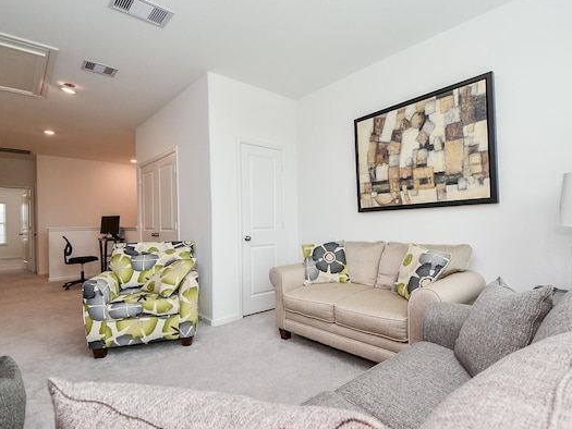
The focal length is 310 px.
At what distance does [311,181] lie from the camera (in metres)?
4.02

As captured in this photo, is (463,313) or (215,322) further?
(215,322)

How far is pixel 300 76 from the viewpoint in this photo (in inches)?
141

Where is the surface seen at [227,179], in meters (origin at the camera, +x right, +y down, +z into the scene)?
(-0.65, -0.39, 3.53)

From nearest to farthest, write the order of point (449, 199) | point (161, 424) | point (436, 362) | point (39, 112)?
point (161, 424) < point (436, 362) < point (449, 199) < point (39, 112)

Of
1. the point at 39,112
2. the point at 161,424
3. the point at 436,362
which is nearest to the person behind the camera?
the point at 161,424

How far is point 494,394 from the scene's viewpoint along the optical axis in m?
0.36

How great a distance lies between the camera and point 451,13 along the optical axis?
98.4 inches

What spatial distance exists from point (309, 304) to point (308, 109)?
8.45 ft

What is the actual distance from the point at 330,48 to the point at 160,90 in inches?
84.1

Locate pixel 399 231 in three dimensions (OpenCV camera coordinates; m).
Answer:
(1.12, 0.17, 3.06)

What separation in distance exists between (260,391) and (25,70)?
150 inches

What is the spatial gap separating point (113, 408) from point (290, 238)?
12.3 feet

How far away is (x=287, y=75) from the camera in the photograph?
3548 millimetres

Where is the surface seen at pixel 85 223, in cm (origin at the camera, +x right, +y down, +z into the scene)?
(-454, 21, 725)

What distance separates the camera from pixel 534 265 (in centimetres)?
225

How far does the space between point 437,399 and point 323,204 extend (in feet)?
9.50

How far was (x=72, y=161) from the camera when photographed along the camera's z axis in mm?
7136

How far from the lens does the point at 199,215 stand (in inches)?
141

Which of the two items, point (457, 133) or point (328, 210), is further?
point (328, 210)

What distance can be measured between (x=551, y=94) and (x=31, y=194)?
9.48 meters

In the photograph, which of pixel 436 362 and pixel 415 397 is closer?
pixel 415 397

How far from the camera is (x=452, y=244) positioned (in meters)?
2.68
